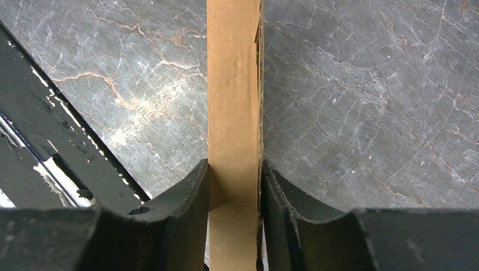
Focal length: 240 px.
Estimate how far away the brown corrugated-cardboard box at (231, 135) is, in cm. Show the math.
Real size ≈ 2.9 cm
Edges: (208, 135), (261, 135)
Size in the image = 261 − 208 = 53 px
Depth = focal length × real size / size in the image = 240 × 2.9 / 53 = 13.1 cm
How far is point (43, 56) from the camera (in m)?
0.265
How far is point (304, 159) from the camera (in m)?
0.266
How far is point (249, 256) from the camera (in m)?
0.136
